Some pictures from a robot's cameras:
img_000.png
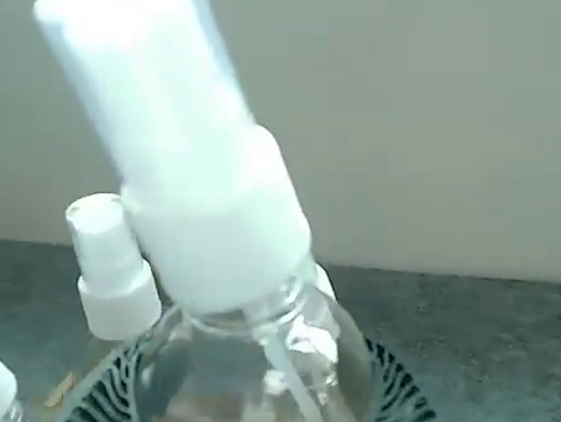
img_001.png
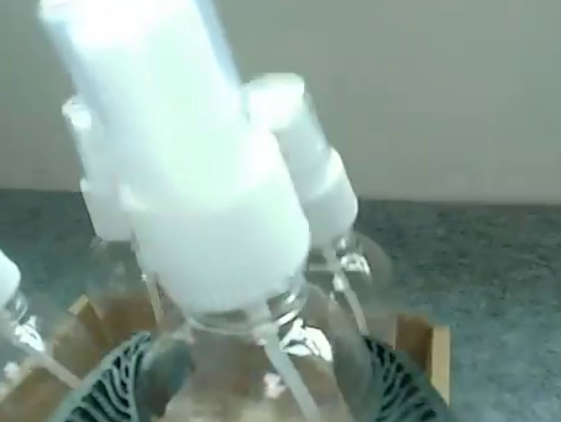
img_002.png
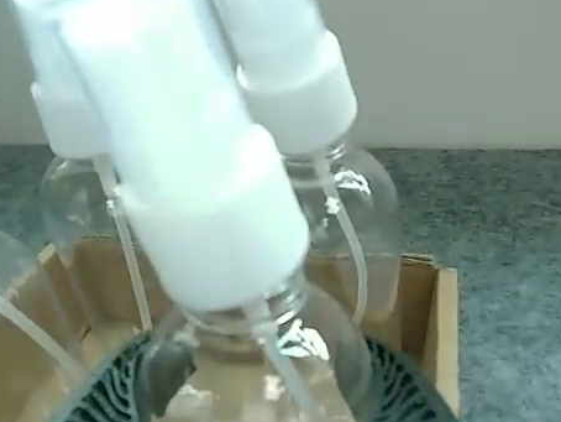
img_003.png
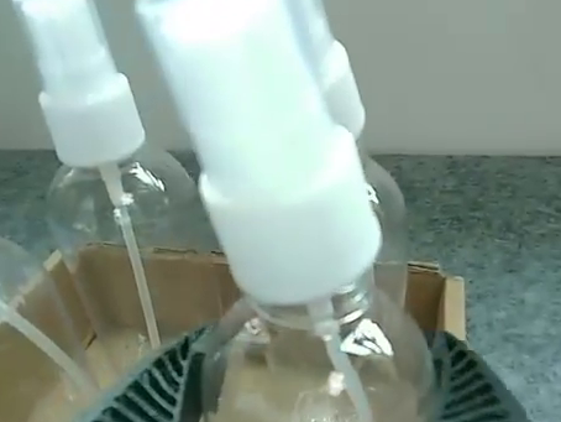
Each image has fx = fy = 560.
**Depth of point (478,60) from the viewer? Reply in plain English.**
The image puts point (478,60) at a depth of 12.0 inches.

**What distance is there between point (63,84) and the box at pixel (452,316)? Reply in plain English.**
Straight-line distance, point (63,84) to the box at pixel (452,316): 4.8 inches.

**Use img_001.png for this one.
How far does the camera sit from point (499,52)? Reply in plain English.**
Point (499,52) has a depth from the camera of 12.0 inches.

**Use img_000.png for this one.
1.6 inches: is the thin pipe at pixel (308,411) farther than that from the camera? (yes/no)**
yes

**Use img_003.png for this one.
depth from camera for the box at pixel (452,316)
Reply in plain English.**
The box at pixel (452,316) is at a depth of 6.5 inches.

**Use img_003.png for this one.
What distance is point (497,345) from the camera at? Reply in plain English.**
Point (497,345) has a depth from the camera of 8.1 inches.

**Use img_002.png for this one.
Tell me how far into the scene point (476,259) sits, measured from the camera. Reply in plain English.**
Along the camera's viewing axis, point (476,259) is 9.7 inches out.

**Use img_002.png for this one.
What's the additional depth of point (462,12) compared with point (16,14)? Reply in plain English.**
Behind point (16,14), at a greater camera distance, sits point (462,12), by 6.6 inches.

